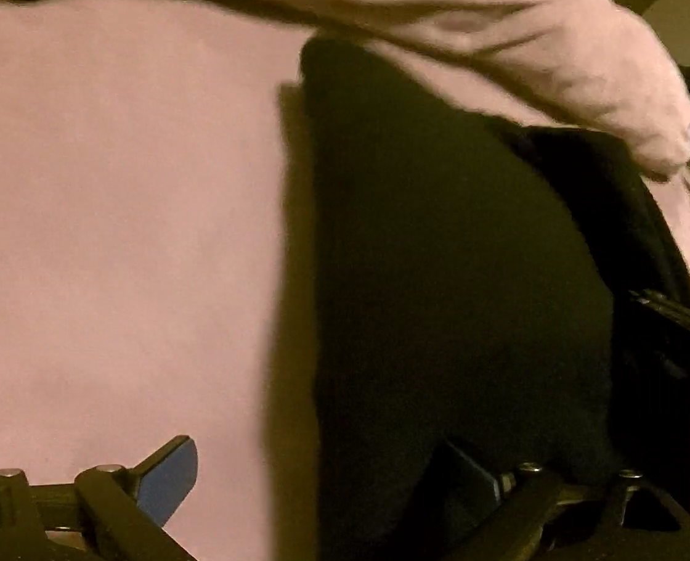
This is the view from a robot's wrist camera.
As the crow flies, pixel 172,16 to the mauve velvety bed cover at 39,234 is 228 millimeters.
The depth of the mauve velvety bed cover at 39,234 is 176 millimeters.
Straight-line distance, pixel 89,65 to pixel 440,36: 329 millimeters.
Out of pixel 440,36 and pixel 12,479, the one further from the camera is pixel 440,36.
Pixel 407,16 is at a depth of 394 millimeters.
